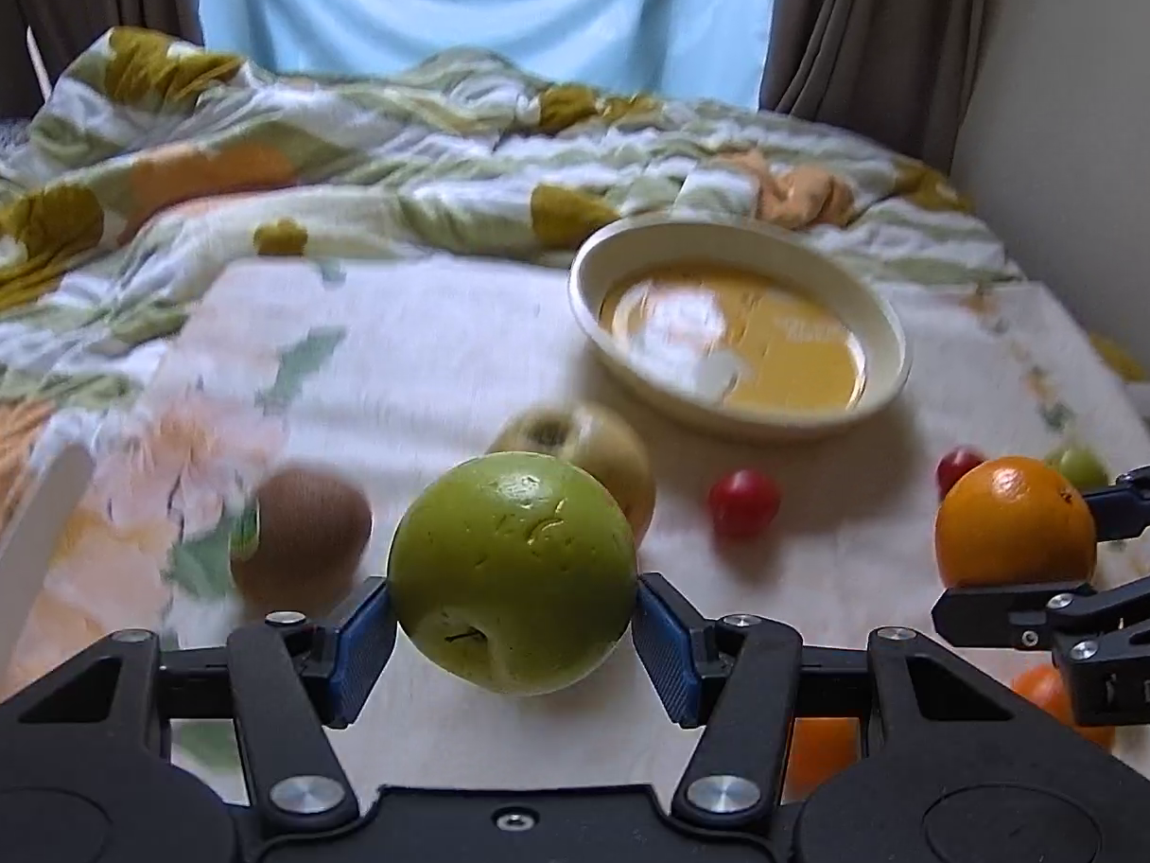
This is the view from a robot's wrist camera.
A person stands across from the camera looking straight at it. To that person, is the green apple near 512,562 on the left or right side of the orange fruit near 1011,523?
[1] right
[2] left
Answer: 1
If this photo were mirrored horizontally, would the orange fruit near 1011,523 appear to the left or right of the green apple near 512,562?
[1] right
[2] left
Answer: 2
